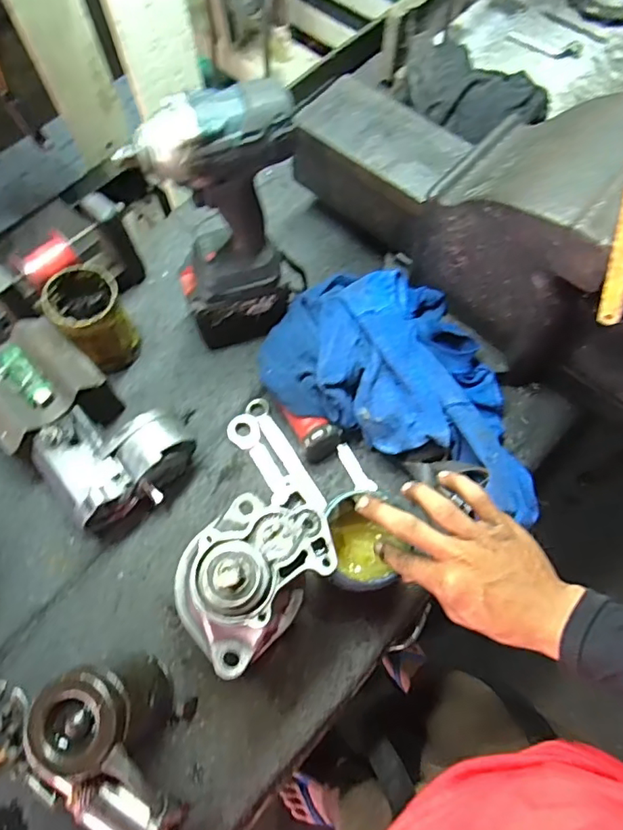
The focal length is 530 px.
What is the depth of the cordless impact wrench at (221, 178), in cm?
54.6
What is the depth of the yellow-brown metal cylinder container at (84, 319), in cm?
61.0
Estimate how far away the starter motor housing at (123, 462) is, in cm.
56.7
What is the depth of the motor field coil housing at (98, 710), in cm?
47.0
